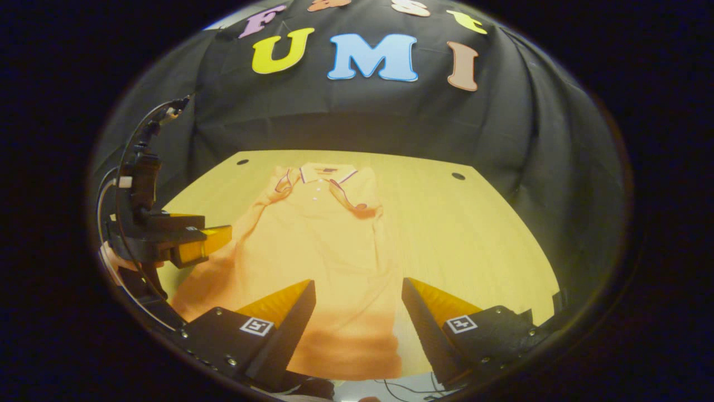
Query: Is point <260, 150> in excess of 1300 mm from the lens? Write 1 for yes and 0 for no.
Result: 0
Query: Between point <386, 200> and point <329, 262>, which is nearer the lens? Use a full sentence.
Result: Between point <329, 262> and point <386, 200>, the one closer to the camera is point <329, 262>.
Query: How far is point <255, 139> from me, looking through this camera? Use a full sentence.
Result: Point <255, 139> lies at roughly 671 mm from the camera.
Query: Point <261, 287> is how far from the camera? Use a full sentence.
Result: The distance from the camera to point <261, 287> is 210 mm.
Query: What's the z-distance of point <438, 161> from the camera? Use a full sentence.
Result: From the viewpoint of this photo, point <438, 161> is 671 mm away.
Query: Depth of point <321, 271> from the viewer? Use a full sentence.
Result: From where the picture was taken, point <321, 271> is about 251 mm away.
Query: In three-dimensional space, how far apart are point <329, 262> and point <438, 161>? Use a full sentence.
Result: distance from point <329, 262> to point <438, 161> is roughly 637 mm
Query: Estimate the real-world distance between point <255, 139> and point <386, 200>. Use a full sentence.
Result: The segment joining point <255, 139> and point <386, 200> has a length of 678 mm.
